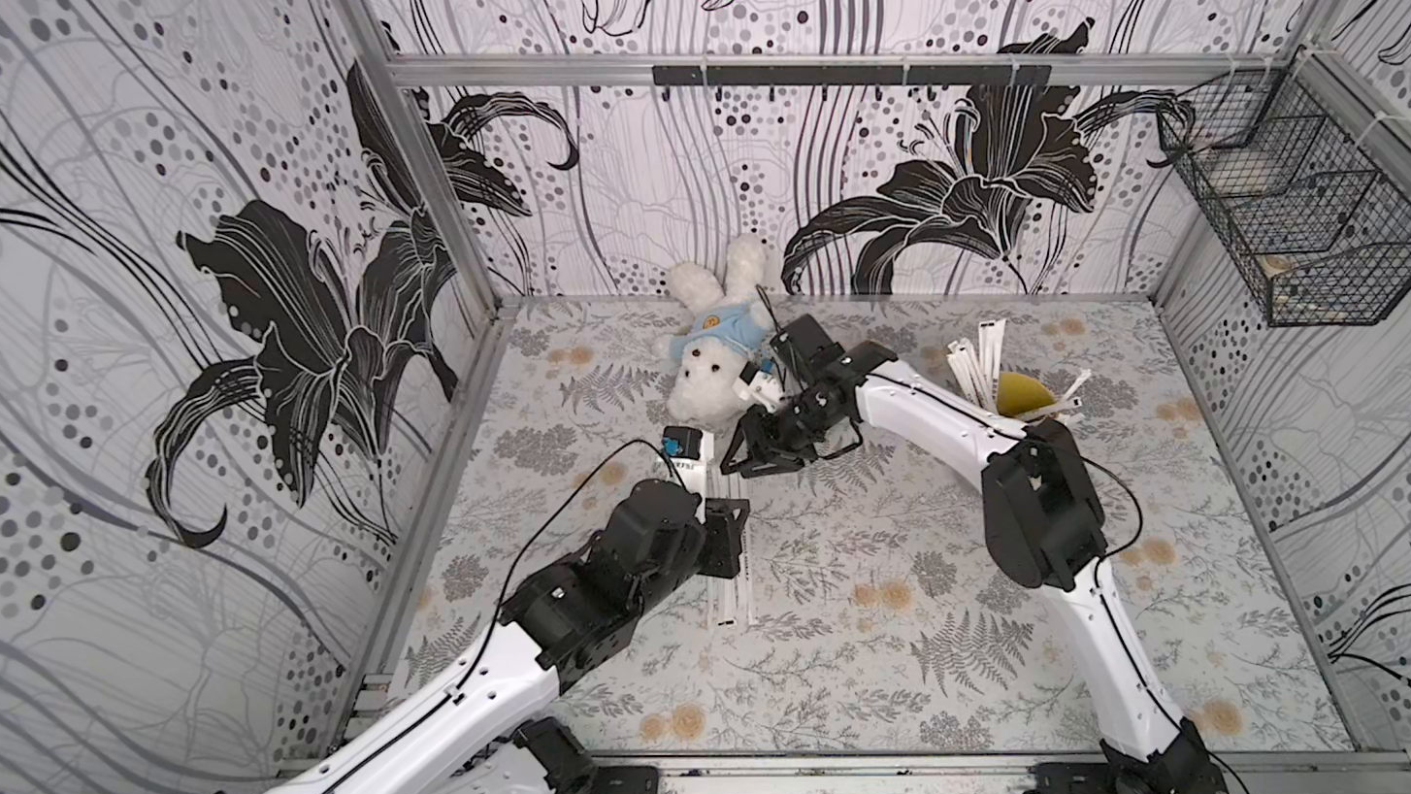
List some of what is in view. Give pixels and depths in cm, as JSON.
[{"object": "black wire basket", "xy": [1313, 198], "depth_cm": 91.0}]
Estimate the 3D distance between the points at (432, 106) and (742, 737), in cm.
92.0
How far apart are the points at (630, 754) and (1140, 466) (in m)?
0.780
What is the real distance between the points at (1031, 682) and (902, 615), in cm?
16.5
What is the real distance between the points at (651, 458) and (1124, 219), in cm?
90.2
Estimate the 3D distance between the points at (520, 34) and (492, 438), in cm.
56.4
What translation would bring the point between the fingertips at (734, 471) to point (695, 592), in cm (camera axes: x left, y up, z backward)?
4.8, -15.2, 2.4
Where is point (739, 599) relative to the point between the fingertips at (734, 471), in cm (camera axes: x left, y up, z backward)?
-1.0, -15.6, 3.6
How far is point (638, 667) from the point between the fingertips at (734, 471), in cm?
26.2
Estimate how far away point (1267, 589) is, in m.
0.901
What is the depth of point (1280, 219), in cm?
91.6
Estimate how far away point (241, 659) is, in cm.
73.1
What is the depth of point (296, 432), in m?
0.803
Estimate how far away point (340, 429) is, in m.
0.878
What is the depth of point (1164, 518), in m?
0.965
